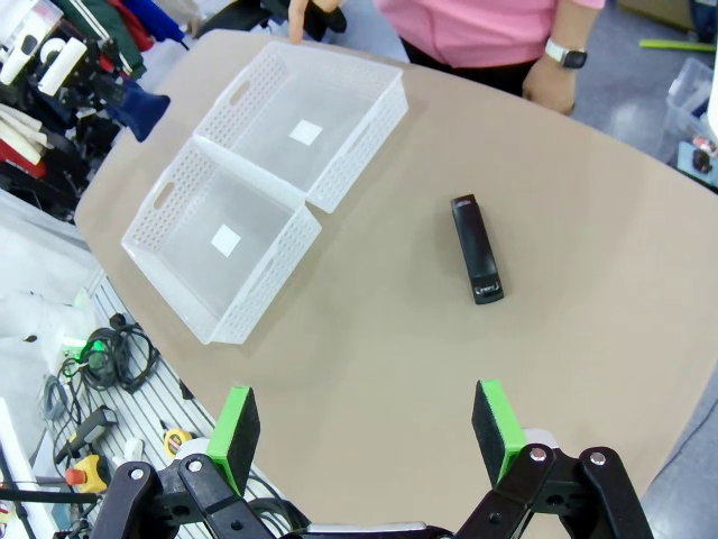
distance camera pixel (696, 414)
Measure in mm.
about 944 millimeters
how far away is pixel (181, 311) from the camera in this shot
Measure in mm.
about 503 millimeters
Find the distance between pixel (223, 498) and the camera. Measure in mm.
about 82 millimeters
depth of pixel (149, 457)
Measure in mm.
about 702 millimeters
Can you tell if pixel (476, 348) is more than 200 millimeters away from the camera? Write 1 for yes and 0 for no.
1
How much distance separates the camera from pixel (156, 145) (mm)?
about 776 millimeters
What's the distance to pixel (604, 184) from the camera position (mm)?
about 416 millimeters
